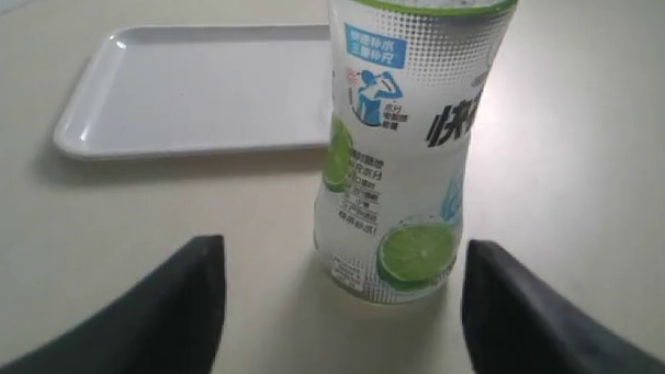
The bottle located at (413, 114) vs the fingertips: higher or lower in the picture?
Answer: higher
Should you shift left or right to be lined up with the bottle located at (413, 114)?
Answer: right
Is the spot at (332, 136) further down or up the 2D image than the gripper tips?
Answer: up
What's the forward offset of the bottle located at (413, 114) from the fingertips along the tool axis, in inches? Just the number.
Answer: 2.9
